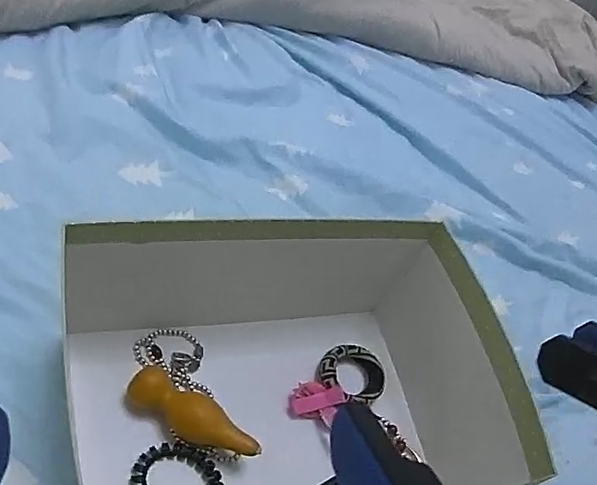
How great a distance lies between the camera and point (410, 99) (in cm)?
66.4

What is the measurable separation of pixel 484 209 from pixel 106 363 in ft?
1.374

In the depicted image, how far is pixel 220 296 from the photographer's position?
1.076ft

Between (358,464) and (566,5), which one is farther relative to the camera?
(566,5)

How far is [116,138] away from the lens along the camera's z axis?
440 millimetres

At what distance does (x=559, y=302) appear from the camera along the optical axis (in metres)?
0.513

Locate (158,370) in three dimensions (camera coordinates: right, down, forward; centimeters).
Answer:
(-8.2, 7.6, 29.7)

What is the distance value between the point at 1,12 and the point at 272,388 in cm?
49.4

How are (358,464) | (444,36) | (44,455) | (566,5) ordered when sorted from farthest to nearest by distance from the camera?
(566,5) → (444,36) → (44,455) → (358,464)

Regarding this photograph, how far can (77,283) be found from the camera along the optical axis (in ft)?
0.894

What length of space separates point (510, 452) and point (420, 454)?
0.083m

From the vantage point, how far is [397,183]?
0.512 m

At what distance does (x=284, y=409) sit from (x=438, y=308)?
122 mm

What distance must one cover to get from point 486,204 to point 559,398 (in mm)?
231

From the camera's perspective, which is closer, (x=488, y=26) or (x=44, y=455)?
(x=44, y=455)

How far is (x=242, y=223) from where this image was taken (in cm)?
28.3

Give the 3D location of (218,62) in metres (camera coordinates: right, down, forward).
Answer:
(-0.084, -0.205, 0.573)

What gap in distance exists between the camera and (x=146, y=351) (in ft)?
1.062

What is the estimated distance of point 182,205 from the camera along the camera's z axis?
1.364 feet

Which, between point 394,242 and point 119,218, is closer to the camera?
point 394,242

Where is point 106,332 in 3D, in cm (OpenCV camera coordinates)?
(-12.3, 5.8, 32.1)

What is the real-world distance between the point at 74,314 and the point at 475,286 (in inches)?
9.81

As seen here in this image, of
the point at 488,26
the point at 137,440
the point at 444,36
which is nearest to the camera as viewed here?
the point at 137,440
